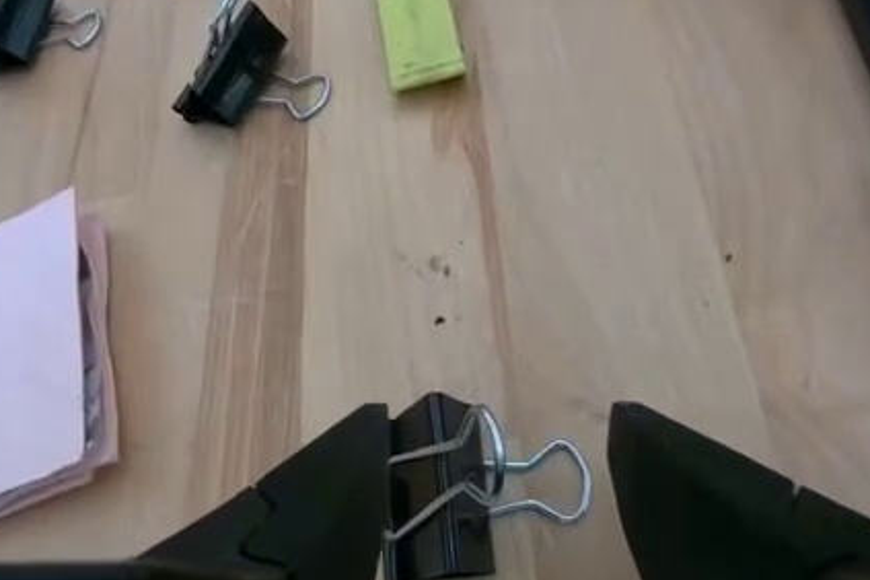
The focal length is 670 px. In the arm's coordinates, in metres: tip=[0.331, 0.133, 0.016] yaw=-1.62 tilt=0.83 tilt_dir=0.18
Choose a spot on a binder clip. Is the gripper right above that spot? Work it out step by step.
Binder clip: pixel (447, 486)
Going straight down, the gripper lands at: (519, 468)
Gap right in the image: about -0.014 m
Gap up in the image: about -0.005 m
Image right, in the arm's axes = (cos(yaw), sin(yaw)) = (cos(-1.62), sin(-1.62)) = (-0.049, -0.999)
Image up, in the arm's axes = (-sin(yaw), cos(yaw)) = (0.999, -0.049)
Move = gap right * image right + gap up * image up = -0.014 * (-0.049, -0.999) + (-0.005) * (0.999, -0.049) = (-0.004, 0.014) m
New position = tip + move = (0.331, 0.133) + (-0.004, 0.014) = (0.327, 0.147) m
Distance to move = sqrt((-0.004)^2 + 0.014^2) = 0.015 m
Lined up (within 0.02 m)? 0.015 < 0.02, so yes
